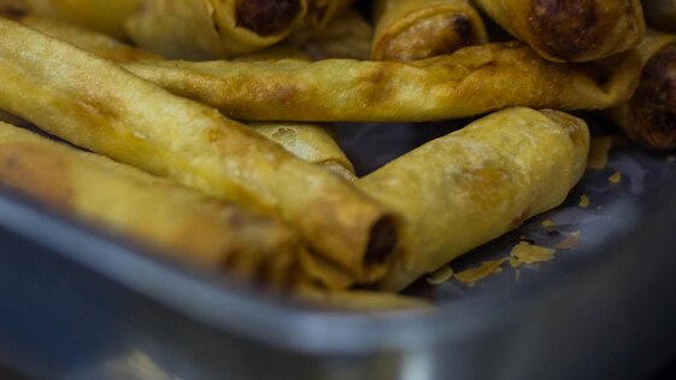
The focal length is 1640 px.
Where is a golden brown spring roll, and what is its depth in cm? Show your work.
Pixel: (399, 87)
Opposite edges: (128, 69), (638, 80)
Span in the image = sqrt((638 - 128)^2 + (80 - 69)^2) = 510 px
Actual span: about 11.0 cm
Distance = focal length * actual span / span in the image = 1640 * 11.0 / 510 = 35.4 cm
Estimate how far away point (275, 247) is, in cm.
28.8
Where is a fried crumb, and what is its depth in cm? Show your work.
Pixel: (480, 272)
Opposite edges: (457, 280), (507, 259)
Span in the image = sqrt((507 - 457)^2 + (280 - 259)^2) = 54 px
Actual span: about 1.1 cm
Distance = focal length * actual span / span in the image = 1640 * 1.1 / 54 = 33.4 cm
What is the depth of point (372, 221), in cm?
30.0
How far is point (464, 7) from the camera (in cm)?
37.8
